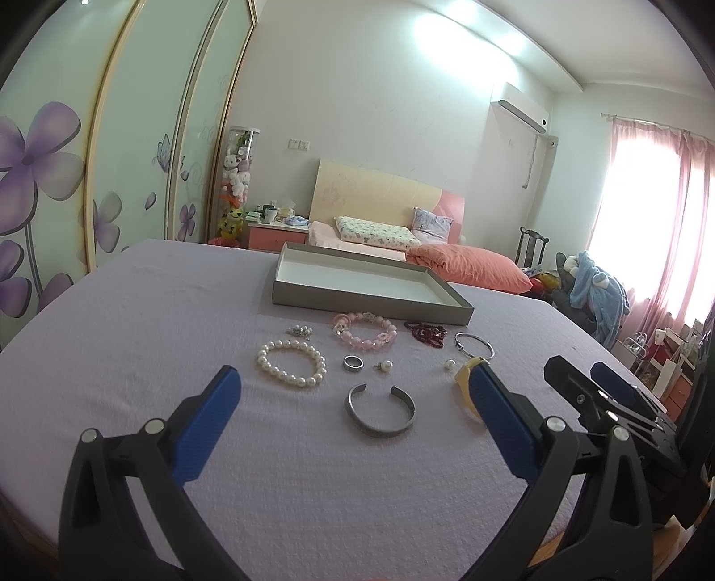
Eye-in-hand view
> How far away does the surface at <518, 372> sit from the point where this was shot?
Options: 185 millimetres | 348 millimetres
348 millimetres
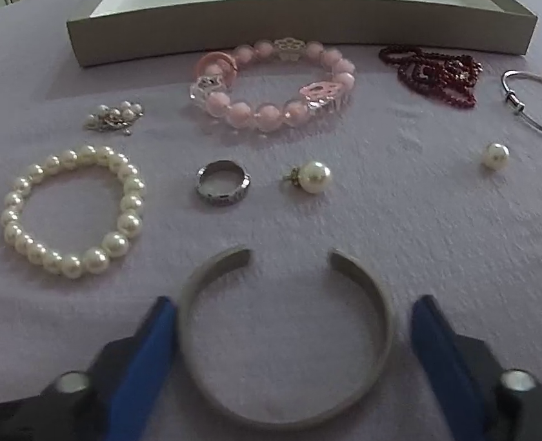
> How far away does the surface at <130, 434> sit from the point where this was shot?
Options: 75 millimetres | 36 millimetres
75 millimetres
